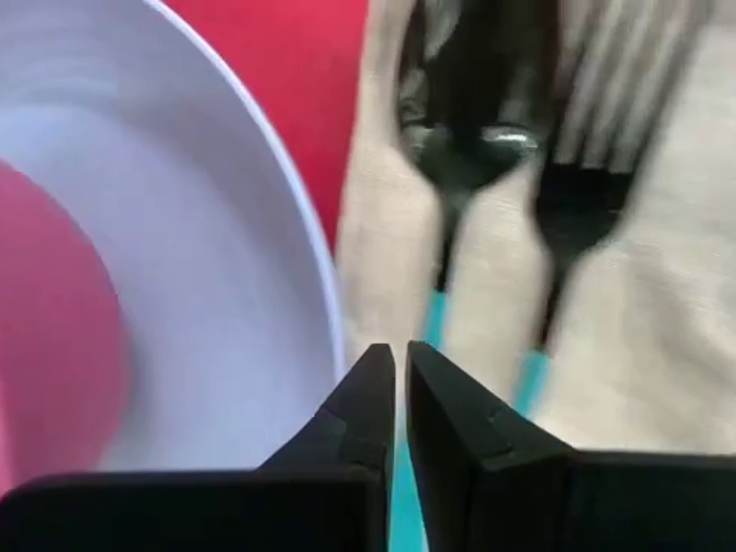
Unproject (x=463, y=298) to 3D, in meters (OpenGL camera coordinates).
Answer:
(0.028, -0.007, -0.147)

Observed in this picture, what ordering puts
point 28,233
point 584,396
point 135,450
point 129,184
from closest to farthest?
point 28,233, point 584,396, point 129,184, point 135,450

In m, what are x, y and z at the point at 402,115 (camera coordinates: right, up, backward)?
(0.009, 0.045, -0.139)

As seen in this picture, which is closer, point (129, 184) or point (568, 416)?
point (568, 416)

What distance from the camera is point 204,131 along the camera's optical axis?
0.156 metres

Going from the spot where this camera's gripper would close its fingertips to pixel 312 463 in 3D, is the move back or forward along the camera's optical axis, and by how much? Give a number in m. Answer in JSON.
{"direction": "back", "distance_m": 0.052}

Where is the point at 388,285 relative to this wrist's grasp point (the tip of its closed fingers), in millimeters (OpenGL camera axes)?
(0, 16, -42)

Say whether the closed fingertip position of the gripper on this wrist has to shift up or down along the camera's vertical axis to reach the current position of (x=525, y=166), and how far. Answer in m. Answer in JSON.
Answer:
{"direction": "up", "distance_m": 0.049}

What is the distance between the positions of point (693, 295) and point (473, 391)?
0.085 m

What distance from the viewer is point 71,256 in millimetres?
136

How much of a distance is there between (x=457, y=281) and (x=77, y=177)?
14.8cm

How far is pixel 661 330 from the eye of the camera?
0.134 meters

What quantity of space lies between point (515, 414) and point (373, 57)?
4.18 inches

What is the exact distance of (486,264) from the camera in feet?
0.473

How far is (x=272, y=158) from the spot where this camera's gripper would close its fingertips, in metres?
0.064

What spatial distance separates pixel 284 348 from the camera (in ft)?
0.542

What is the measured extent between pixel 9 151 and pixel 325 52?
0.448 ft

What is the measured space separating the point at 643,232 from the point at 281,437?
13.0 cm

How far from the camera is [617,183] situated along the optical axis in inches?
5.17

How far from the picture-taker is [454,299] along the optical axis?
0.484ft

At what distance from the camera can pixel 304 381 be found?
6.39 inches

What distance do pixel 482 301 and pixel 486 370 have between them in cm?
2.1

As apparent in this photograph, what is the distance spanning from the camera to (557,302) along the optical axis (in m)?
0.141

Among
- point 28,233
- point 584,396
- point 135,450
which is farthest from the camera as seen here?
point 135,450

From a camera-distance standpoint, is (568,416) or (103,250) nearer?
(568,416)

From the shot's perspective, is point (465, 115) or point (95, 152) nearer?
point (465, 115)

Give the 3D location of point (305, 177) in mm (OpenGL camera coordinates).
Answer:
(-20, 32, -161)
